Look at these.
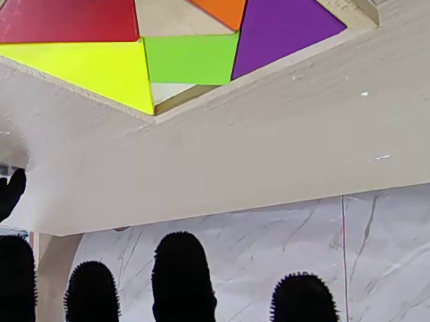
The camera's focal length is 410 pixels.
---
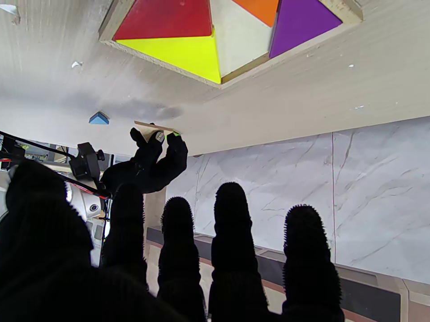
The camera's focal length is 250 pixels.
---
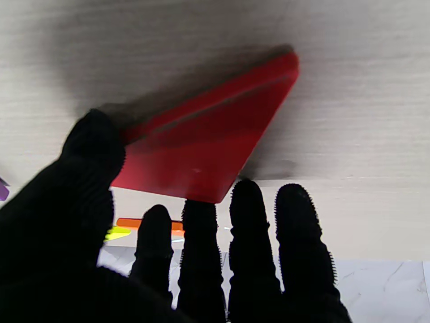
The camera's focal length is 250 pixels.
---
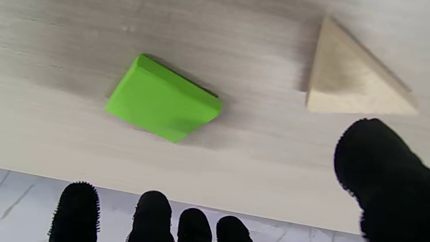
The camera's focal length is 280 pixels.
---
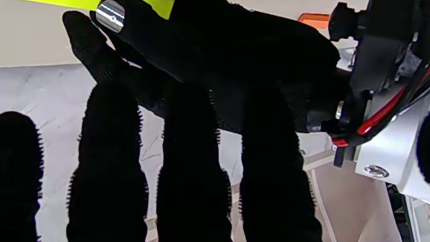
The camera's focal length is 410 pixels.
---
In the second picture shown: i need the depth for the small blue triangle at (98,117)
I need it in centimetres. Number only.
47.6
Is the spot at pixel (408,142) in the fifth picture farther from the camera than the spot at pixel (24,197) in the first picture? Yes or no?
no
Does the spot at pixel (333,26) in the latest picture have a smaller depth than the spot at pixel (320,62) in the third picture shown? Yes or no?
no
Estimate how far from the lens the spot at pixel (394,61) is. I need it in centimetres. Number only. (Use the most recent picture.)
16.8
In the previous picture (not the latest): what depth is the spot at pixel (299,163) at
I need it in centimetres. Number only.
20.6
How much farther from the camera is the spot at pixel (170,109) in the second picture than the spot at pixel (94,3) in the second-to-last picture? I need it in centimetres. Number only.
32.5
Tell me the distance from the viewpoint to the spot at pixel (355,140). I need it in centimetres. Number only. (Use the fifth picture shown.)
20.5
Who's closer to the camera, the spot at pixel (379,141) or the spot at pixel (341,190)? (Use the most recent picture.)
spot at pixel (379,141)
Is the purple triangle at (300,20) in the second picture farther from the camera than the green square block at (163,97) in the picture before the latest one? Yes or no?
yes
